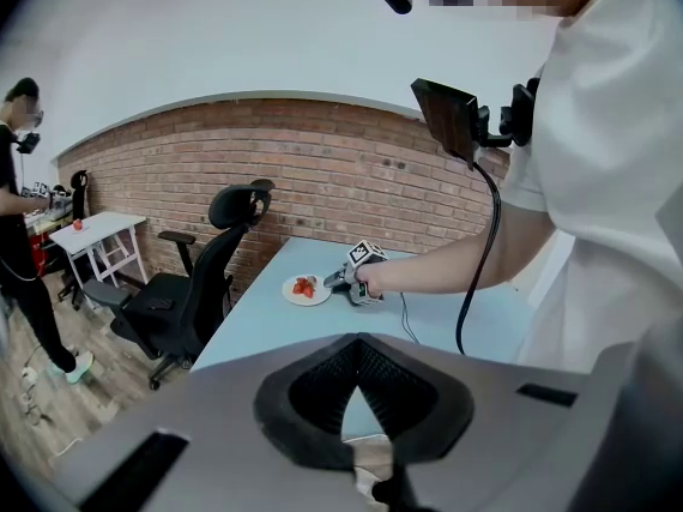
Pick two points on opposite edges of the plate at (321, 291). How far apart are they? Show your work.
Physical size ≈ 15.5 cm
Edge pixels: (282, 289), (331, 289)
Size in the image = 331 − 282 = 49 px
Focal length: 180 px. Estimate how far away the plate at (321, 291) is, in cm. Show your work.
Distance = focal length × physical size / size in the image = 180 × 15.5 / 49 = 56.9 cm
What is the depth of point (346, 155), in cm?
78.4
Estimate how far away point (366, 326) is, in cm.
47.2
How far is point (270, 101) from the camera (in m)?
0.661
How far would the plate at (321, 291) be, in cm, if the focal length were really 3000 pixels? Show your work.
Distance = focal length × physical size / size in the image = 3000 × 15.5 / 49 = 949.0 cm
